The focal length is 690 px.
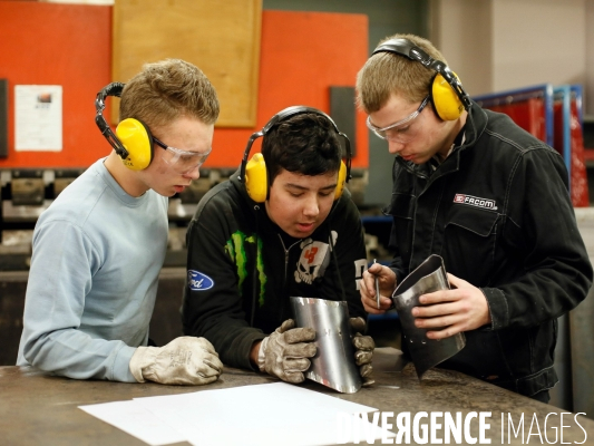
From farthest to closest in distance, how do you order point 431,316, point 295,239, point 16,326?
point 16,326
point 295,239
point 431,316

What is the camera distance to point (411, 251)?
1901 mm

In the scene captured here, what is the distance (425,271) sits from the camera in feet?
4.95

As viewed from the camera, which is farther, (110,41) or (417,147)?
(110,41)

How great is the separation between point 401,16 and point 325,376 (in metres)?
5.30

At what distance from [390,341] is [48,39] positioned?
2743mm

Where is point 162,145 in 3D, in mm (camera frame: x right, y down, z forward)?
(-337, -194, 1728)

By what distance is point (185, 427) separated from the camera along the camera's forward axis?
1.29 m

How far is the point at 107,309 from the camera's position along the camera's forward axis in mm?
1733

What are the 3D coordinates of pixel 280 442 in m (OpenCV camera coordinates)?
(-0.03, 0.39, 1.22)

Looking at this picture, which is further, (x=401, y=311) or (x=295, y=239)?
(x=295, y=239)

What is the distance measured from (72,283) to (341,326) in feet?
2.06

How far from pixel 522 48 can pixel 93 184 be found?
5.41 metres

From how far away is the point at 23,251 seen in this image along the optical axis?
354 cm

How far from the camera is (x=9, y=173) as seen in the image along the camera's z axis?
3548 millimetres

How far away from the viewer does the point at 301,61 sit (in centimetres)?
395

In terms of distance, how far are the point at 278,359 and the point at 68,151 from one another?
7.98 feet

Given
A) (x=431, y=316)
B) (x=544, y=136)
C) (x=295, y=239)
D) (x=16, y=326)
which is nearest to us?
(x=431, y=316)

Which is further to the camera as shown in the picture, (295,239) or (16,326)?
(16,326)

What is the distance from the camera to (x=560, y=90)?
4.14 m

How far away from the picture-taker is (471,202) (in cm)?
173

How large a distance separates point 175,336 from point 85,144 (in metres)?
1.11

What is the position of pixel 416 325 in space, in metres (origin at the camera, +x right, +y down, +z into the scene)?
(0.26, 0.22, 1.52)
